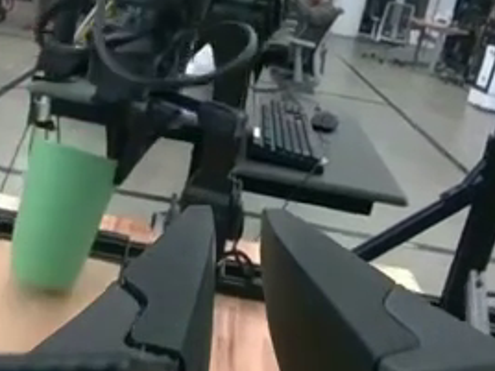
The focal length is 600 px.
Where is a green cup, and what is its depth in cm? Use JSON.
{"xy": [54, 215], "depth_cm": 51.7}
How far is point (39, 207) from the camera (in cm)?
51.8
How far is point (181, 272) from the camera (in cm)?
7.7
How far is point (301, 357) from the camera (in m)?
0.082
